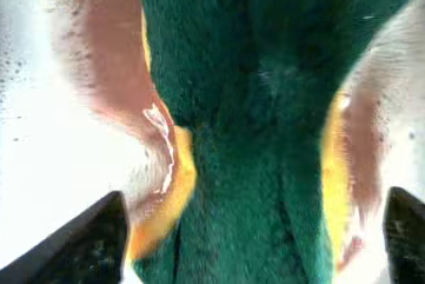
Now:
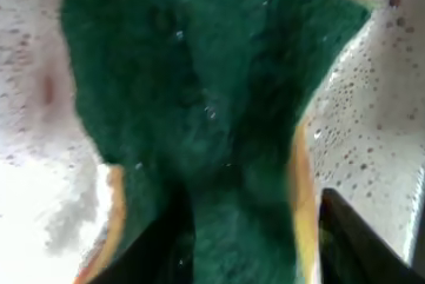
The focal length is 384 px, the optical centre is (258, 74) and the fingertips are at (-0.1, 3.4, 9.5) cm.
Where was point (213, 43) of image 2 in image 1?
[270, 16]
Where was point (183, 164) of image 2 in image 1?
[241, 124]
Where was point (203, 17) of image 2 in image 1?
out of view
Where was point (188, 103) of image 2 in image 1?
[248, 68]
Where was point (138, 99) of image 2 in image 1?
[208, 64]
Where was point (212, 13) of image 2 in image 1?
out of view
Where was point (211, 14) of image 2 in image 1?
out of view
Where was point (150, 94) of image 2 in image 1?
[218, 60]
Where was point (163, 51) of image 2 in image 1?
[228, 22]
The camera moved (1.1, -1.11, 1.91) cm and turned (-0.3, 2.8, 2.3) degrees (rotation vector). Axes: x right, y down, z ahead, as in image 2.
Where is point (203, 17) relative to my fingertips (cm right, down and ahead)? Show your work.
Same point in image 1: out of view, so can't triangulate
Estimated depth ≈ 8.8 cm
Right of the camera = (x − centre x) × depth ÷ focal length = (203 − 258) × 8.8 ÷ 384 = -1.3 cm
Down from the camera = (y − centre y) × depth ÷ focal length = (17 − 74) × 8.8 ÷ 384 = -1.3 cm
From the fingertips = (right, down, depth) − fingertips = (-1.3, -1.3, 8.8) − (-0.1, 3.4, 9.5) = (-1.2, -4.7, -0.7) cm
Is that point where the fingertips would close? no
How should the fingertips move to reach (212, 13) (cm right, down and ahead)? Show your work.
Same point in image 1: out of view, so can't triangulate
Estimated depth ≈ 8.8 cm
Right of the camera = (x − centre x) × depth ÷ focal length = (212 − 258) × 8.8 ÷ 384 = -1.1 cm
Down from the camera = (y − centre y) × depth ÷ focal length = (13 − 74) × 8.8 ÷ 384 = -1.4 cm
From the fingertips = (right, down, depth) − fingertips = (-1.1, -1.4, 8.8) − (-0.1, 3.4, 9.5) = (-1.0, -4.8, -0.7) cm
Is that point where the fingertips would close? no
